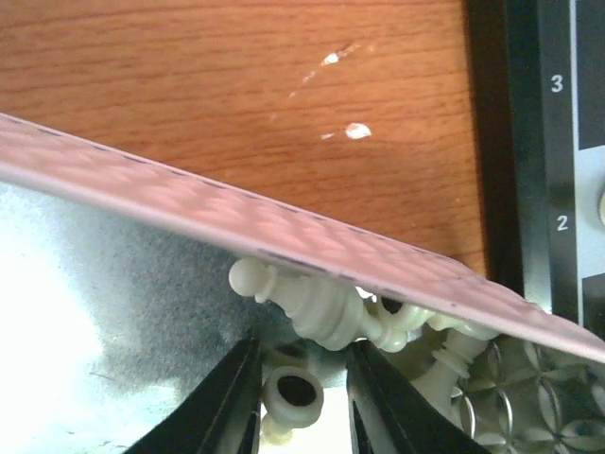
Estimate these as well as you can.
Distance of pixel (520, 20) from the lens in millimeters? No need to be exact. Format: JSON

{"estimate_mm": 77}

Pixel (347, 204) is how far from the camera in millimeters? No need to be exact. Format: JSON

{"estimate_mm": 95}

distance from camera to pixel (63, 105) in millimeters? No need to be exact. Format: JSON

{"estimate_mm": 82}

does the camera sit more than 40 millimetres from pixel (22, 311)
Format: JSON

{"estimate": true}

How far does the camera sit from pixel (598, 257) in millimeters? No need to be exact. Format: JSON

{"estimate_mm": 90}

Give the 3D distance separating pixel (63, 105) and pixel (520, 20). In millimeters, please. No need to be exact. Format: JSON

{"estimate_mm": 101}

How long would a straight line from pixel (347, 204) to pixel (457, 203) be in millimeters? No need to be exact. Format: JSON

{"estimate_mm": 30}

